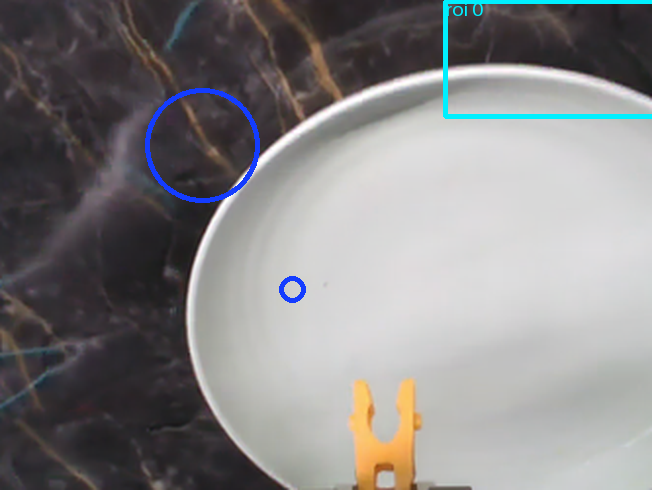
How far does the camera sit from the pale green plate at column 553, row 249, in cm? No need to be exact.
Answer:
30 cm
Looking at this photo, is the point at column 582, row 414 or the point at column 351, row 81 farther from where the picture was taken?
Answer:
The point at column 582, row 414
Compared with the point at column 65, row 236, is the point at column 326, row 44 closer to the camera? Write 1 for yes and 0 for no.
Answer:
1
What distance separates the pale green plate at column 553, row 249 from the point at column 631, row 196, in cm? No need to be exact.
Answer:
3 cm
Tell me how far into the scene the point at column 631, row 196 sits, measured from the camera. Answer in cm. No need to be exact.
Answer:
29 cm
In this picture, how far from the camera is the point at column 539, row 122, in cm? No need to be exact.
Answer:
27 cm
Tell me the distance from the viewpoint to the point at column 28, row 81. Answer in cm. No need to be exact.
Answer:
29 cm
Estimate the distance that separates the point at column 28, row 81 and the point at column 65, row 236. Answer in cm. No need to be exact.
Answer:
6 cm
